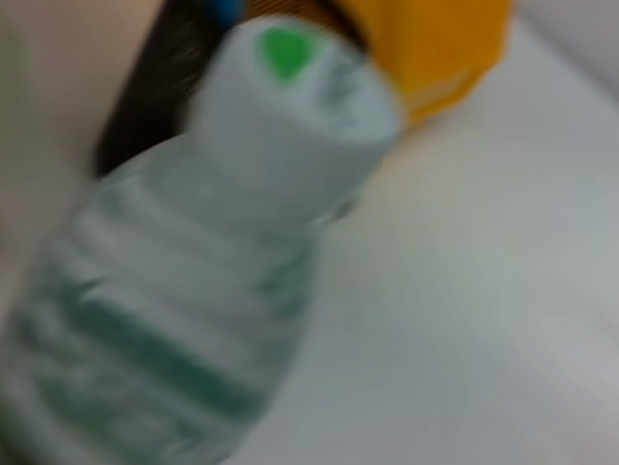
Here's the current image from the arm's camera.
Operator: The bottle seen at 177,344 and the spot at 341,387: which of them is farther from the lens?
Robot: The spot at 341,387
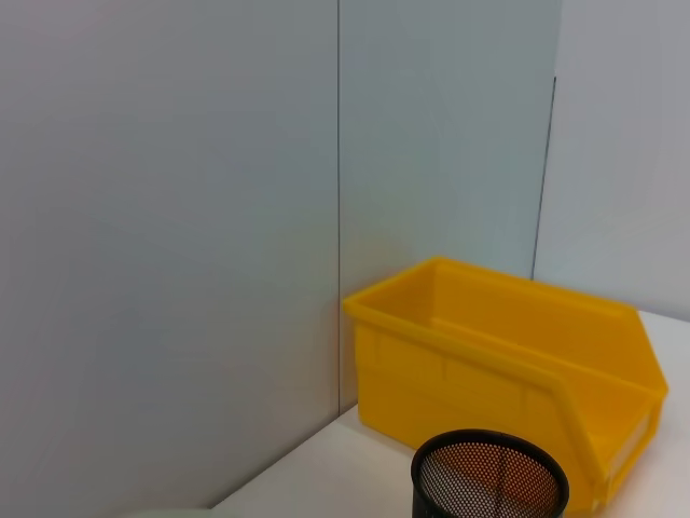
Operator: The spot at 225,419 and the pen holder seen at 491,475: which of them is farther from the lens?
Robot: The spot at 225,419
